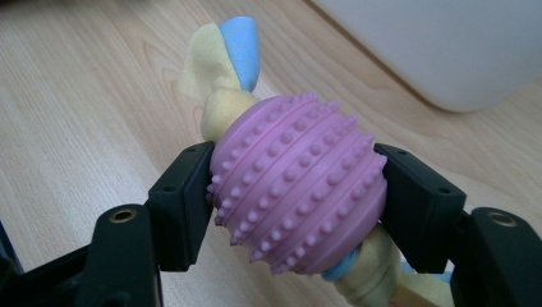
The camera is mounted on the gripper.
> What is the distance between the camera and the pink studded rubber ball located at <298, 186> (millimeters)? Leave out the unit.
74
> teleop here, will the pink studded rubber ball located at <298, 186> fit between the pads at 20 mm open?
no
